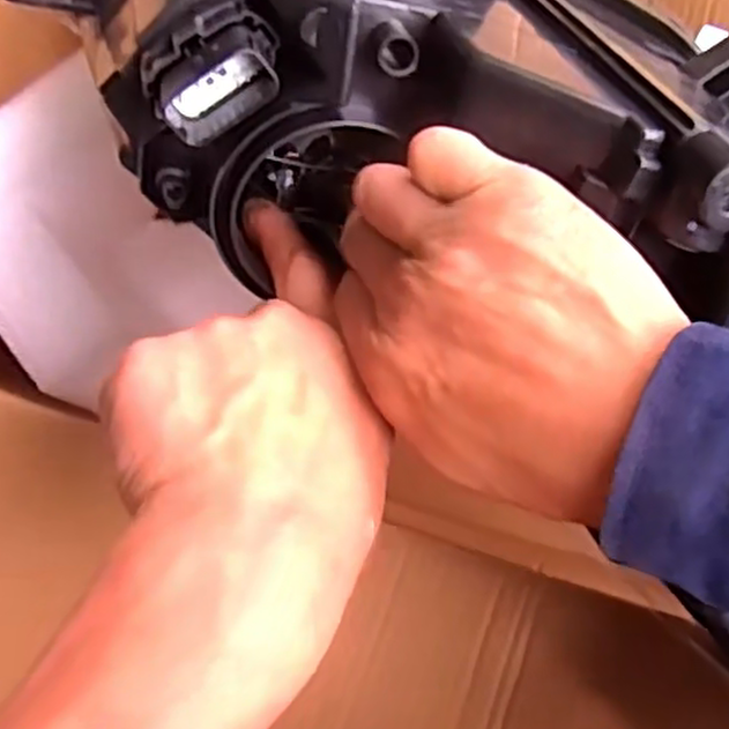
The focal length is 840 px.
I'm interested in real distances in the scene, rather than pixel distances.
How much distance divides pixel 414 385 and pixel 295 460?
3.9 centimetres

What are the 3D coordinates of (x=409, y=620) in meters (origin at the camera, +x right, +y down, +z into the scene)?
(0.023, 0.114, 0.373)

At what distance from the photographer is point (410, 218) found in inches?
9.74

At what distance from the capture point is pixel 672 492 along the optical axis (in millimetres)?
192

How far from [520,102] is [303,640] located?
0.165 m

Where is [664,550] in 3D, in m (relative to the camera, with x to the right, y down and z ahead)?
(0.075, 0.046, 0.198)

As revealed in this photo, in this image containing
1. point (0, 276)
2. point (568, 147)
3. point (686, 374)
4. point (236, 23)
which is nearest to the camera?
point (686, 374)

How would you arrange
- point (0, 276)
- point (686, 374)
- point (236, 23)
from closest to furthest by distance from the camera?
1. point (686, 374)
2. point (236, 23)
3. point (0, 276)

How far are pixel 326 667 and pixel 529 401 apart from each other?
0.675ft

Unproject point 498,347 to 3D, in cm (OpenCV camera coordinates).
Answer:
(3.7, -0.5, 22.4)

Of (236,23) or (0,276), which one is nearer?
(236,23)

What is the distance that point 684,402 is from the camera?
19.1 cm

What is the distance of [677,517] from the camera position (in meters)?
0.192

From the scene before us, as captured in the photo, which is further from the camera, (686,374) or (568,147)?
(568,147)

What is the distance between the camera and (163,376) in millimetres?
257

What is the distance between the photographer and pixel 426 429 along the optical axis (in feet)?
0.801

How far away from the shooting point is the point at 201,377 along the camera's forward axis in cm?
25.8

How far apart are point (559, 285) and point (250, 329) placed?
10.2 cm

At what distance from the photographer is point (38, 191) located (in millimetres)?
493

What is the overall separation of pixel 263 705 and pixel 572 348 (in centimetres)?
11.8

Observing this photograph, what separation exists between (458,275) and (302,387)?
6.3cm

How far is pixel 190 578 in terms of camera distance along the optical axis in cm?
21.8
